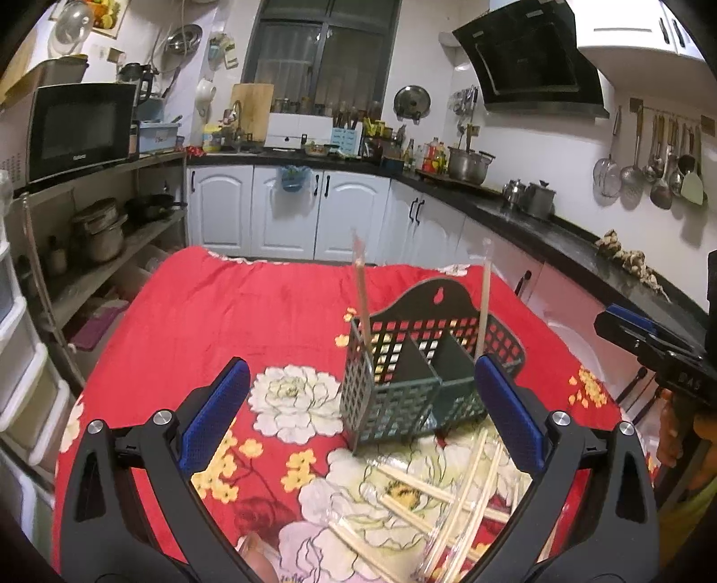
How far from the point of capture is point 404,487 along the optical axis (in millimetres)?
210

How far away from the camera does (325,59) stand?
166.8 centimetres

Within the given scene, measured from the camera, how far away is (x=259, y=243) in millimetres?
1654

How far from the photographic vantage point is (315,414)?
0.276m

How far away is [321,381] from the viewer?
317 millimetres

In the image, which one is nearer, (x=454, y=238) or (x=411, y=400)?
(x=411, y=400)

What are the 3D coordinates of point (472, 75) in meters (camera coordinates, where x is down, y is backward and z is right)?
(-1.605, -1.524, 0.881)

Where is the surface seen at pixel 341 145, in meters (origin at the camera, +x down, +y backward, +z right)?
(-1.058, -1.905, -0.123)

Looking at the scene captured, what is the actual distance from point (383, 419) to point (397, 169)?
1825 millimetres

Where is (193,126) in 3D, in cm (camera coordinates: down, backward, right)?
(-109.4, -141.8, -113.2)

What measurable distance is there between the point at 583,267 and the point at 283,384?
0.577 meters

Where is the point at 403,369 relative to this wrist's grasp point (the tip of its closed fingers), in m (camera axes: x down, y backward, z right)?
(0.052, -0.143, 0.048)

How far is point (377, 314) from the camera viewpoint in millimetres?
256

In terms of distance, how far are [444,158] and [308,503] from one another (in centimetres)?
197.6

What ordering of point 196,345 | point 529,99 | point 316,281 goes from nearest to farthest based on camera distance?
point 196,345 < point 316,281 < point 529,99

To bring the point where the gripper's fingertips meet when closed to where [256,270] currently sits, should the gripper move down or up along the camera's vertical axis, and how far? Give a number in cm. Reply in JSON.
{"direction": "up", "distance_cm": 6.6}

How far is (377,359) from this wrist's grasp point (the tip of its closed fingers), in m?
0.156

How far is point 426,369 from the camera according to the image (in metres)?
0.234

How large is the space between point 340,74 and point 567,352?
232.2 cm

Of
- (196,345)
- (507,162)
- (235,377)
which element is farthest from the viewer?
(507,162)

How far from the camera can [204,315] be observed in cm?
37.7

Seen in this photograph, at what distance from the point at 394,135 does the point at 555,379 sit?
205.0 centimetres

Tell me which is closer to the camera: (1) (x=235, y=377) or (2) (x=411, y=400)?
(1) (x=235, y=377)

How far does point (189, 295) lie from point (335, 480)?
0.372m

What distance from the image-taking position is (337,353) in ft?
1.195

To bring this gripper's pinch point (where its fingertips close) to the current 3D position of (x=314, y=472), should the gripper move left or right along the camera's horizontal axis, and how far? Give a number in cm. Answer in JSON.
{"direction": "left", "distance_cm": 4.0}
